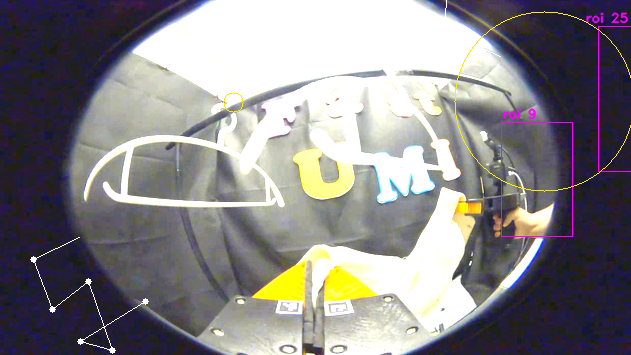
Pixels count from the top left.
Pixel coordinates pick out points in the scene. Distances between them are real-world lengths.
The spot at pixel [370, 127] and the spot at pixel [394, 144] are 19.0 cm apart.
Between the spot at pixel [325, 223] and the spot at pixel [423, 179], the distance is 66.5 cm.
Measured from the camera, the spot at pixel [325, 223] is 80.4 cm away.
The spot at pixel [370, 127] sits 93.0 cm from the camera.
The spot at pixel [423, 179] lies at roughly 84.6 cm from the camera.
